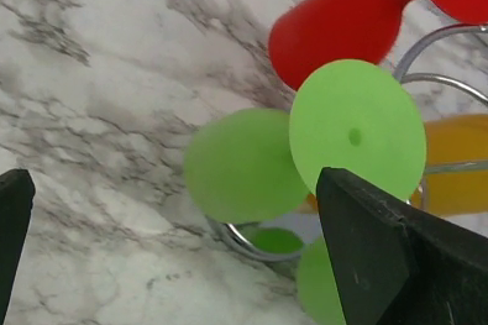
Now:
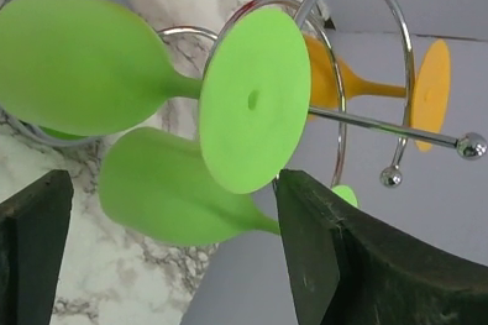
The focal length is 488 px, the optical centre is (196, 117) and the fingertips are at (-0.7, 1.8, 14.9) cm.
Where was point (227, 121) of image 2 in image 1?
[326, 153]
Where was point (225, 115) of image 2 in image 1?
[322, 148]
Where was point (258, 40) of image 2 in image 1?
[344, 85]
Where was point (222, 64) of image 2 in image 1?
[307, 106]
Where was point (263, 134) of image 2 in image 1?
[377, 167]
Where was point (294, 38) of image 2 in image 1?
[387, 82]
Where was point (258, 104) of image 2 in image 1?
[363, 141]
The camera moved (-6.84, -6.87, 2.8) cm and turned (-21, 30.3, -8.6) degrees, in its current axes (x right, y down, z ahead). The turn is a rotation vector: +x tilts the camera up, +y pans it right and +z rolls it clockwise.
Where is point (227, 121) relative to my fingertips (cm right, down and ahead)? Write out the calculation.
In image 1: (326, 153)
Lens distortion: small
Without the rotation = (326, 153) rotated by (21, -30.3, 8.6) degrees = (67, -35)
Parallax in x = 67 - 227 = -160 px
Pixels from centre = 67 - 196 = -129 px
Depth = (focal length · move right - pixels from centre · move ahead) / parallax = (488 · (-6.84) - (-129) · 2.8) / (-160) = (-3337.92 - (-361.2)) / (-160) = -2976.72 / (-160) = 18.6 cm
Right of the camera = (x - centre x) · depth / focal length = (227 - 196) · 18.6 / 488 = 1.2 cm
Down from the camera = (y - centre y) · depth / focal length = (121 - 117) · 18.6 / 488 = 0.2 cm
From the fingertips = (right, down, depth) - fingertips = (1.2, 0.2, 18.6) - (-0.7, 1.8, 14.9) = (1.9, -1.6, 3.7) cm
Between the fingers? no
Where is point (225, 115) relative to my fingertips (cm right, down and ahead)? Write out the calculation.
In image 1: (322, 148)
Lens distortion: small
Without the rotation = (322, 148) rotated by (21, -30.3, 8.6) degrees = (63, -41)
Parallax in x = 63 - 225 = -162 px
Pixels from centre = 63 - 196 = -133 px
Depth = (focal length · move right - pixels from centre · move ahead) / parallax = (488 · (-6.84) - (-133) · 2.8) / (-162) = (-3337.92 - (-372.4)) / (-162) = -2965.52 / (-162) = 18.3 cm
Right of the camera = (x - centre x) · depth / focal length = (225 - 196) · 18.3 / 488 = 1.1 cm
Down from the camera = (y - centre y) · depth / focal length = (115 - 117) · 18.3 / 488 = -0.1 cm
From the fingertips = (right, down, depth) - fingertips = (1.1, -0.1, 18.3) - (-0.7, 1.8, 14.9) = (1.8, -1.9, 3.4) cm
Between the fingers? no
